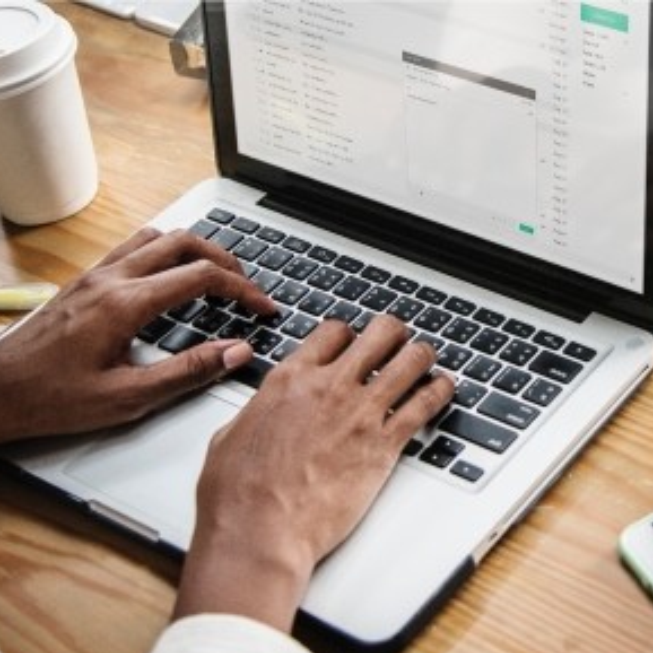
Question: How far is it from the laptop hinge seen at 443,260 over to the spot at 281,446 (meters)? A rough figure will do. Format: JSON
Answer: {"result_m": 0.16}

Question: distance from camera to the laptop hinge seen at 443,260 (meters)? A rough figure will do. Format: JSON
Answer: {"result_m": 1.10}

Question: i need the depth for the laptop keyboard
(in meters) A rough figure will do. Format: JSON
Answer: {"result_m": 1.09}

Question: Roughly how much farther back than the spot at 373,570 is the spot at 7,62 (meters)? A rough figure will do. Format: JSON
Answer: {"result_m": 0.15}

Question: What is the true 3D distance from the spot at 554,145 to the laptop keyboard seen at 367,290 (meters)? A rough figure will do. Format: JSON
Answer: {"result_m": 0.13}

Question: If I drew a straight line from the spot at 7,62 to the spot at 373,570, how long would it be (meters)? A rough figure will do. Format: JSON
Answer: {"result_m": 0.34}

